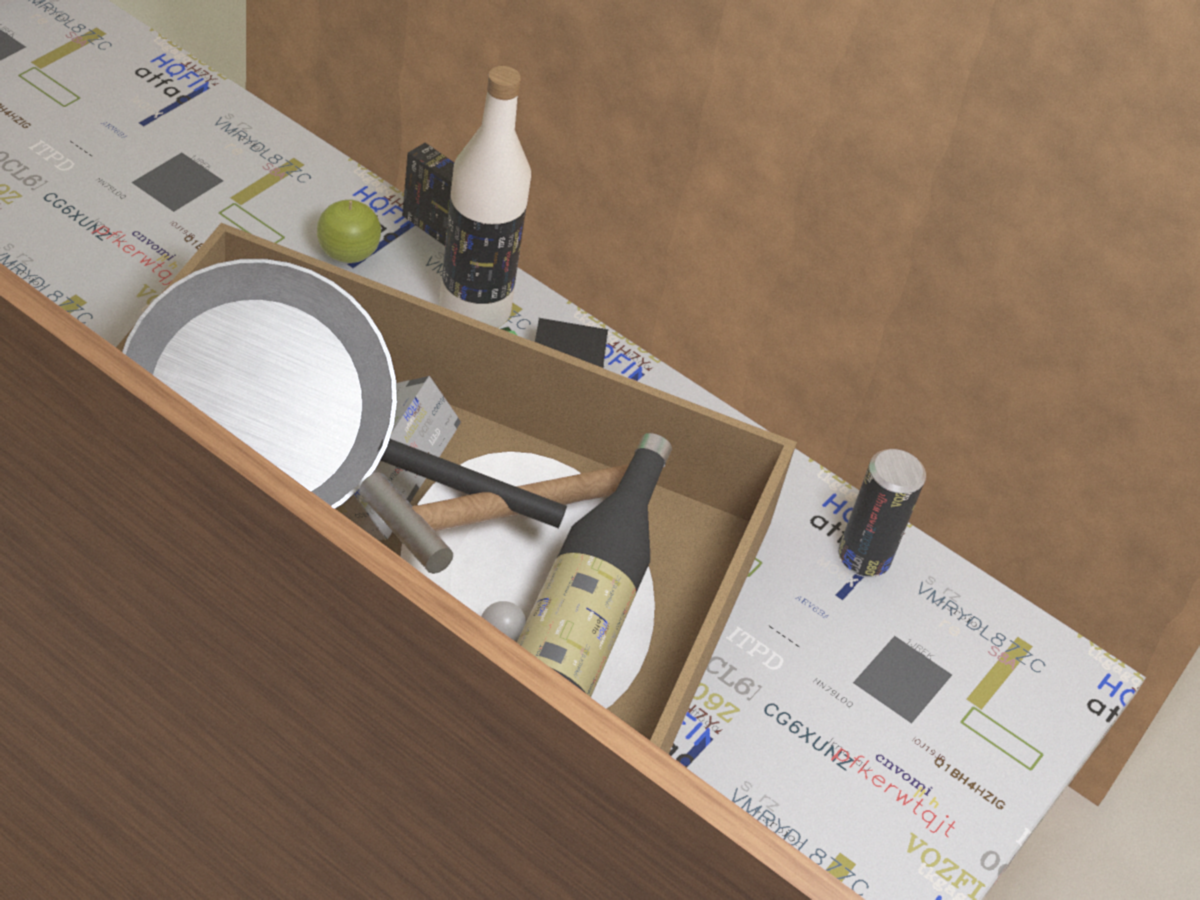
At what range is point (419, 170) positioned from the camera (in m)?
2.05

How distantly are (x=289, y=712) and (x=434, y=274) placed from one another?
2.688ft

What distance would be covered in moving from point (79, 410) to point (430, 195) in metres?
0.83

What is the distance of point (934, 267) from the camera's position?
7.044 ft

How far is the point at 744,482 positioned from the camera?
6.082ft

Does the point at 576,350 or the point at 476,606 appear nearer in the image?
the point at 476,606

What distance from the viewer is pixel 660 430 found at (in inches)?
72.77

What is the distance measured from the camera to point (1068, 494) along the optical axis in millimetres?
2206

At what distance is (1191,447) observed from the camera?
206.0 centimetres

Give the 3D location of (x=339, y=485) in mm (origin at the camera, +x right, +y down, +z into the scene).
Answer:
(-229, 31, 1703)

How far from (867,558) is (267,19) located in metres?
1.28

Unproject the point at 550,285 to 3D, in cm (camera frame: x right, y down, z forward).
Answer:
(-6.6, -21.9, 258.2)

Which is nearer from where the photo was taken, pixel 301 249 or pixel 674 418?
pixel 674 418

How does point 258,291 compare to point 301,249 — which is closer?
point 258,291

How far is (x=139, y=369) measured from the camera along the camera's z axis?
123.4 cm

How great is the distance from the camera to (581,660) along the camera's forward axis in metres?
1.60

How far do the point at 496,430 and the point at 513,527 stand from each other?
200 mm
